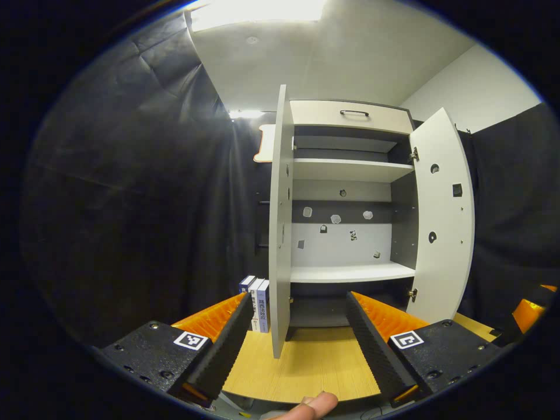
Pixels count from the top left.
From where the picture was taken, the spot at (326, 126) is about 0.61 m away.
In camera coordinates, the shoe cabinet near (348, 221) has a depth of 0.85 m.
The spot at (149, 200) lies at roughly 0.48 m from the camera.
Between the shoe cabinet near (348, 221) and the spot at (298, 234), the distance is 0.25 m.
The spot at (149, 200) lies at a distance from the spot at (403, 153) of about 0.96 m.
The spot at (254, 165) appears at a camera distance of 1.09 m.
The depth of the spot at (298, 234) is 0.87 m.
